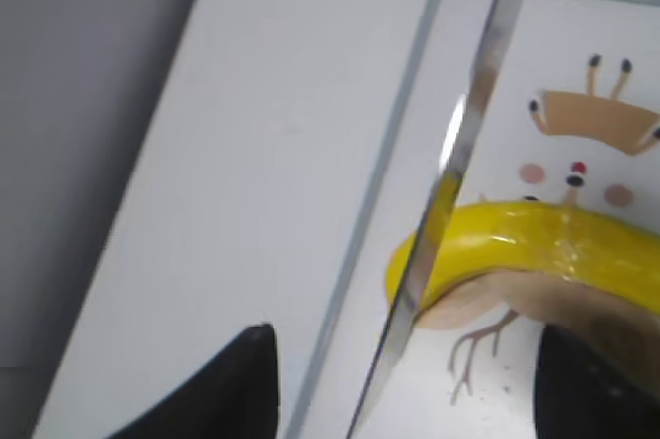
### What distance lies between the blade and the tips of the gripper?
About 9.5 inches from the blade.

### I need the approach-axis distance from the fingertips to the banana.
Close to 6.8 inches.

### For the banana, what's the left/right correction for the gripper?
3.3 inches right.

